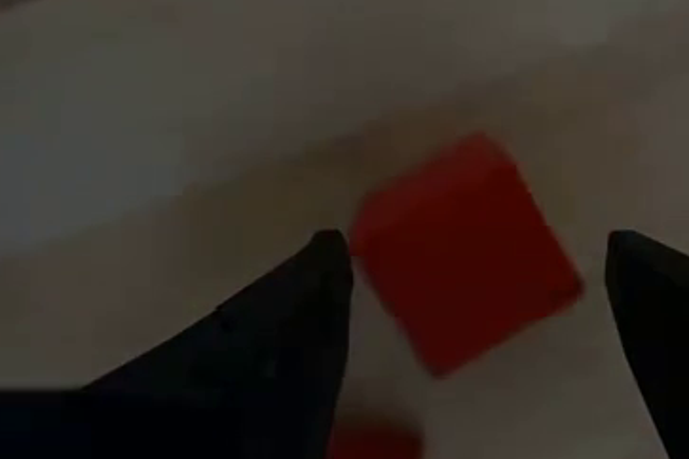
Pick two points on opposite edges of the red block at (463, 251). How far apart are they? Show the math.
True size ≈ 3.2 cm
Edge pixels: (380, 300), (538, 208)
Apparent size = √((538 - 380)² + (300 - 208)²) = 183 px
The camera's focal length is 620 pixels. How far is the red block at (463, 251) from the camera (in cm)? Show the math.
Distance from the camera = focal length · true size / apparent size = 620 · 3.2 / 183 = 10.8 cm
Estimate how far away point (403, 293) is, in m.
0.107
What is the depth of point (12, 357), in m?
0.131
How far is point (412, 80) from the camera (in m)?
0.124
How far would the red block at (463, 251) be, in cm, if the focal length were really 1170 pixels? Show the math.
Distance from the camera = focal length · true size / apparent size = 1170 · 3.2 / 183 = 20.5 cm
